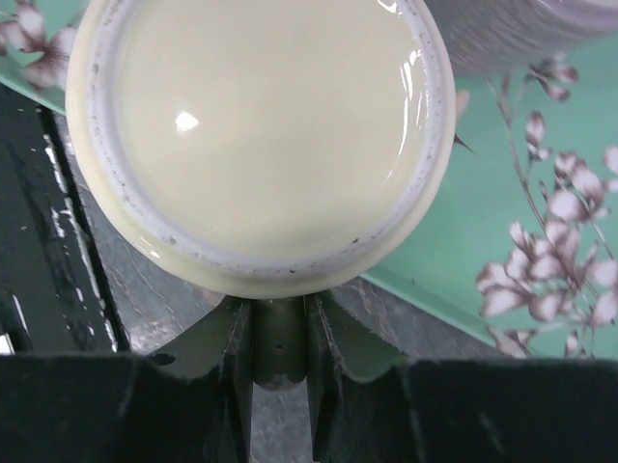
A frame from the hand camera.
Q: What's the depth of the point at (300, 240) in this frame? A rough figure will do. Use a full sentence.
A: The camera sees the point at (300, 240) at a depth of 4 inches.
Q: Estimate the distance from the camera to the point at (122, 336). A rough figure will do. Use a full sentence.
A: Looking through the camera, the point at (122, 336) is about 8 inches away.
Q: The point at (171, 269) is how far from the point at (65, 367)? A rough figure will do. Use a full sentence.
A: The distance from the point at (65, 367) to the point at (171, 269) is 3 inches.
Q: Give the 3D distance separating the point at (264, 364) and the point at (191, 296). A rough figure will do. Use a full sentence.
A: In the real scene, the point at (264, 364) and the point at (191, 296) are separated by 5 inches, point to point.
